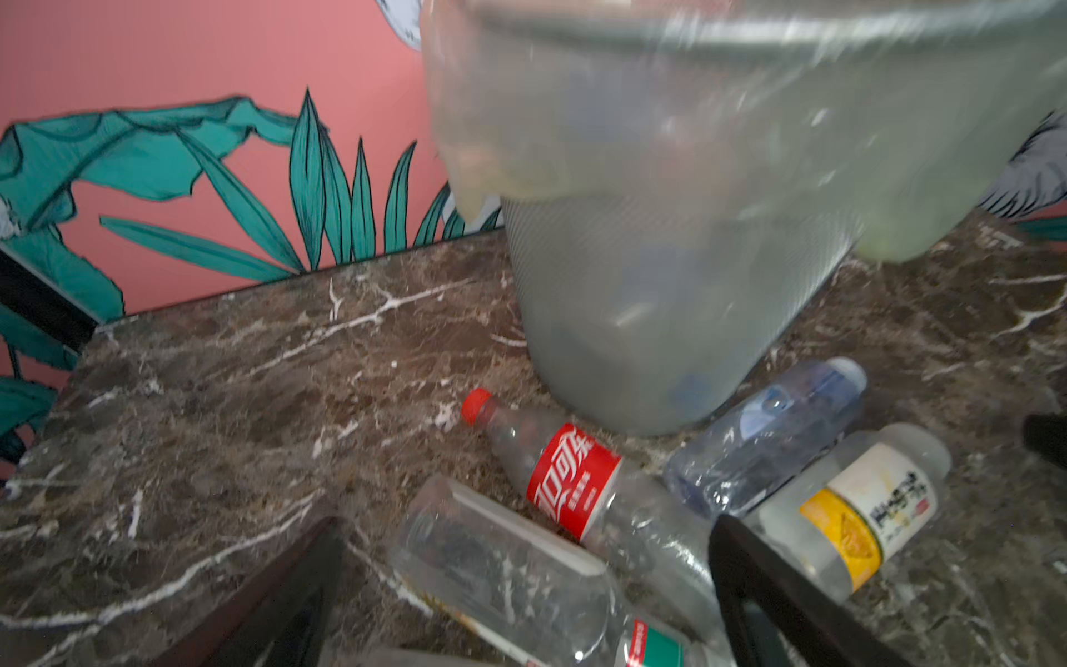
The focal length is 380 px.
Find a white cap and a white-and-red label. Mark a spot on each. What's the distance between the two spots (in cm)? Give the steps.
White cap: pixel (846, 367), depth ≈ 30.2 cm
White-and-red label: pixel (576, 468), depth ≈ 25.1 cm
Offset across the image ≈ 23.4 cm
Depth offset = 30.2 − 25.1 = 5.1 cm
Distance = √(offset across the image² + depth offset²) = √(23.4² + 5.1²) = 23.9 cm
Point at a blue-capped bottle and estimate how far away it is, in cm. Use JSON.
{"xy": [724, 471], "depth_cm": 25.4}
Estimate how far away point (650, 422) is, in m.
0.305
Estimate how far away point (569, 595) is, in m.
0.210
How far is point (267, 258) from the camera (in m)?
0.498
